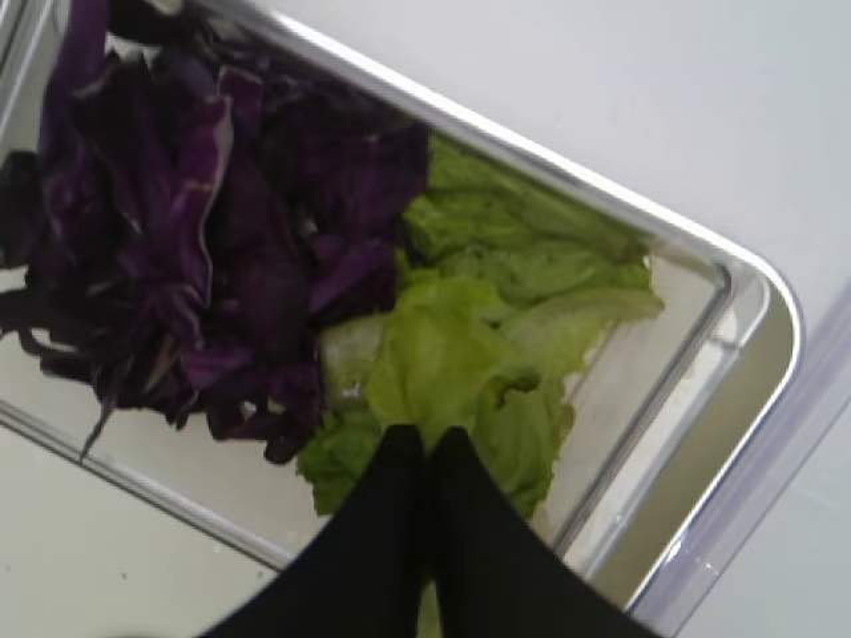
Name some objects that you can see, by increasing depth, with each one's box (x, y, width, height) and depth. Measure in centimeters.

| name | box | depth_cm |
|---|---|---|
| purple cabbage | [0, 0, 429, 463] | 18.5 |
| clear plastic container | [0, 0, 787, 573] | 21.4 |

